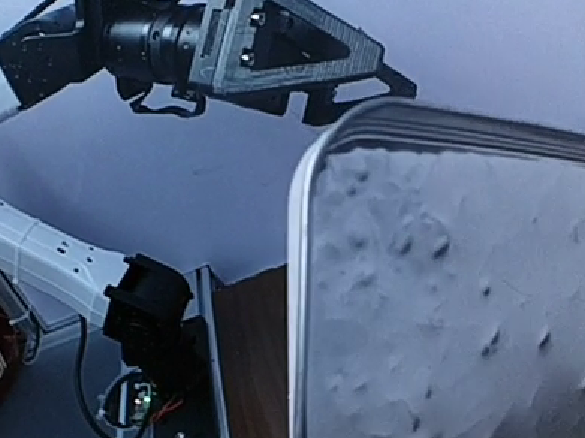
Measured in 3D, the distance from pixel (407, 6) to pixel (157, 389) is 55.4 cm.
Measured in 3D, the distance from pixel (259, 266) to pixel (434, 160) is 62.3 cm.
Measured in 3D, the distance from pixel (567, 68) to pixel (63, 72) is 72.0 cm.
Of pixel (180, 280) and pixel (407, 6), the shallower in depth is pixel (180, 280).
